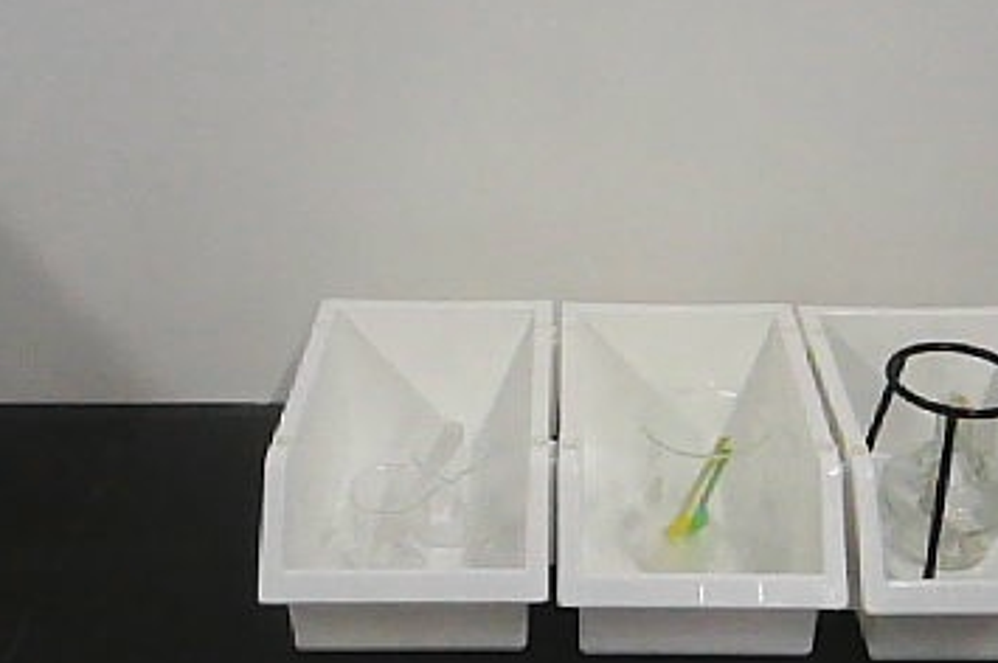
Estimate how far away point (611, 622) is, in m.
0.76
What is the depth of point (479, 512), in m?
0.89
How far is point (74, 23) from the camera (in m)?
0.91
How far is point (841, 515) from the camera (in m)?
0.74
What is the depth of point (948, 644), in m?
0.77
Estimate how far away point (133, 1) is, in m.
0.90
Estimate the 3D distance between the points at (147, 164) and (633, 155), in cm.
33.0
